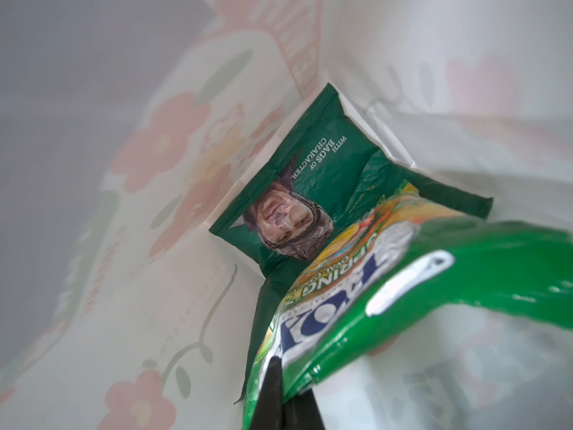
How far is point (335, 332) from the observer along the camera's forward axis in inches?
2.91

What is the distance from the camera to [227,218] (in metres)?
0.265

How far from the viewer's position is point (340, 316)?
0.256 ft

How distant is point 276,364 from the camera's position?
83 mm

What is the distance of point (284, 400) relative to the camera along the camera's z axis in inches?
2.70

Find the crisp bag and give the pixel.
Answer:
(325,175)

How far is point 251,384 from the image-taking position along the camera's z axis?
10.3 centimetres

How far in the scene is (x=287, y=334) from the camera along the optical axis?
0.092 metres
